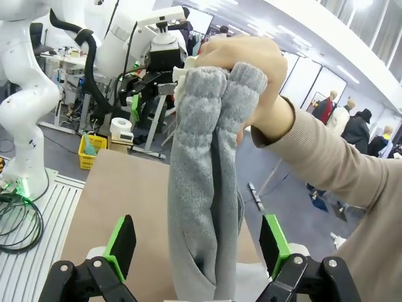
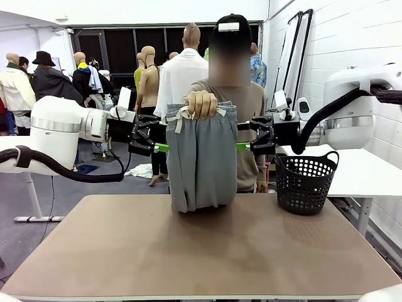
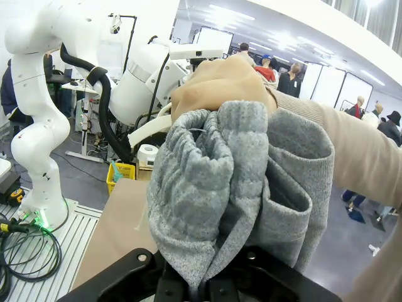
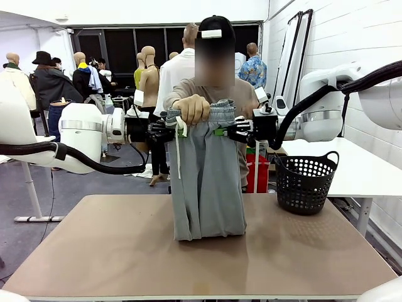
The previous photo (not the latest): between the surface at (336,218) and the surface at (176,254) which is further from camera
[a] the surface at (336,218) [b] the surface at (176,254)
a
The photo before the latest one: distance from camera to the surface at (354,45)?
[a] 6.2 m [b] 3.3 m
b
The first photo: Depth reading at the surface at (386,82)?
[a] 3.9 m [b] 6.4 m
a
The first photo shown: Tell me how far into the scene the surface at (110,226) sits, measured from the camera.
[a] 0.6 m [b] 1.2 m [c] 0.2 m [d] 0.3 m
a
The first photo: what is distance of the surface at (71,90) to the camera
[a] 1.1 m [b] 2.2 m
b
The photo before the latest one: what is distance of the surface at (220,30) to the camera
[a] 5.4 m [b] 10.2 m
a
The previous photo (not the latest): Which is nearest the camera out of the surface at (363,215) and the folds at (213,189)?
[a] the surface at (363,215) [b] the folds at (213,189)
b
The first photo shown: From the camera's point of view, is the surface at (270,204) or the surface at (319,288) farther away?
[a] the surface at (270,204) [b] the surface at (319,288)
a
